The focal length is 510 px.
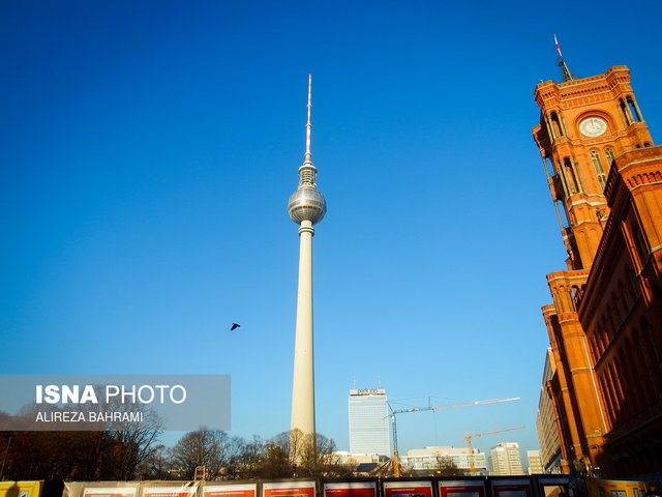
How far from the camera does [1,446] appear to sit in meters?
54.8

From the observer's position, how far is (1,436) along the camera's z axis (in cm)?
5603

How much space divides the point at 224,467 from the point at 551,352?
169 feet

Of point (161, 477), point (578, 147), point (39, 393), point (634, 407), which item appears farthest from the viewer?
point (161, 477)

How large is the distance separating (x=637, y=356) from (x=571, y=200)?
27598 mm

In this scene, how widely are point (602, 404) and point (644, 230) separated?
81.7ft

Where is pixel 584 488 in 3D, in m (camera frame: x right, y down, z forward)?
(9.01, 8.50, 18.08)

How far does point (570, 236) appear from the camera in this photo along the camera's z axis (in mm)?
61562

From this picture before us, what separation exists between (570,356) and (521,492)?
34.0m

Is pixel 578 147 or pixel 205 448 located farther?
pixel 205 448

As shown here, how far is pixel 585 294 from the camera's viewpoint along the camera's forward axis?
144 ft

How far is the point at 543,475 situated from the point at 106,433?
56.6 meters

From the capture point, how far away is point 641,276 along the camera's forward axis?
26.9 m

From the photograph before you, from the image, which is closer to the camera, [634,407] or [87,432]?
[634,407]

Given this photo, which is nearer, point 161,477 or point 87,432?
point 87,432

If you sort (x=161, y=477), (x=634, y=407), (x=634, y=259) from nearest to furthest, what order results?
(x=634, y=259)
(x=634, y=407)
(x=161, y=477)

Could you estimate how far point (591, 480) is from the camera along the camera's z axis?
1802 centimetres

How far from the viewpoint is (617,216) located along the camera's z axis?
97.5 feet

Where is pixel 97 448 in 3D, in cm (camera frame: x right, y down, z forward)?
(-2599, 2230, 5675)

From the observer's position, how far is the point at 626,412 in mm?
36094

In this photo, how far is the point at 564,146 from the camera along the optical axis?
189 ft

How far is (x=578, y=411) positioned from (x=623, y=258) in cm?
2439

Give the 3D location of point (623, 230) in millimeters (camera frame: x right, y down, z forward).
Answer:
(16585, -1027, 28906)
